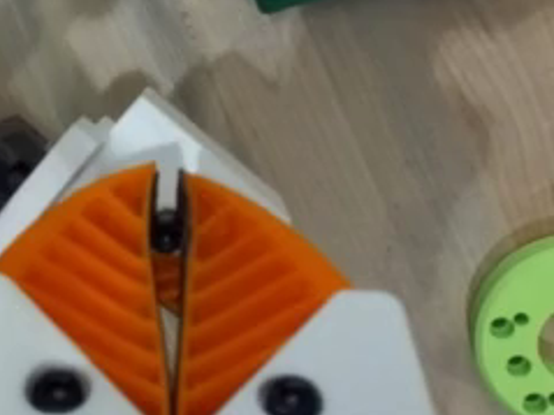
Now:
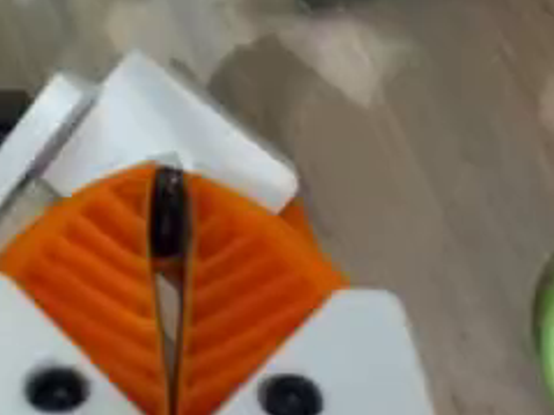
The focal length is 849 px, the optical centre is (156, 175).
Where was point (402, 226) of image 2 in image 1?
[351, 227]
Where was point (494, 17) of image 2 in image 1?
[441, 37]
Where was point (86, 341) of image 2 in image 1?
on the gripper
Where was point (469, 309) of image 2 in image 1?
[409, 304]
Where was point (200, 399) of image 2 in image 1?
on the gripper
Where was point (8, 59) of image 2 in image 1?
out of view
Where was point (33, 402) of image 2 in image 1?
on the gripper
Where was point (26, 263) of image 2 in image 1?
on the gripper
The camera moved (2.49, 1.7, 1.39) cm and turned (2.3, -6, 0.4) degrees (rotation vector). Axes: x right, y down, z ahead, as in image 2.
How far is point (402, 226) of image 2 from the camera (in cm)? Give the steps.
Same point in image 1: (351, 227)
Lens distortion: small
Corrected for the turn = (351, 227) rotated by (-2.3, 6, -0.4) degrees = (449, 262)
Shift in x = 449 − 402 = 47 px
Pixels from centre = 449 − 156 = 293 px
Depth = (focal length × move right − pixels from centre × move ahead) ÷ shift = (849 × 2.49 − 293 × 1.39) ÷ 47 = (2114.01 − 407.27) ÷ 47 = 1706.74 ÷ 47 = 36.3 cm
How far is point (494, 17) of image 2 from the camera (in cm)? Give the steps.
Same point in image 1: (441, 37)
Lens distortion: small
Corrected for the turn = (441, 37) rotated by (-2.3, 6, -0.4) degrees = (541, 64)
Shift in x = 541 − 494 = 47 px
Pixels from centre = 541 − 156 = 385 px
Depth = (focal length × move right − pixels from centre × move ahead) ÷ shift = (849 × 2.49 − 385 × 1.39) ÷ 47 = (2114.01 − 535.15) ÷ 47 = 1578.86 ÷ 47 = 33.6 cm
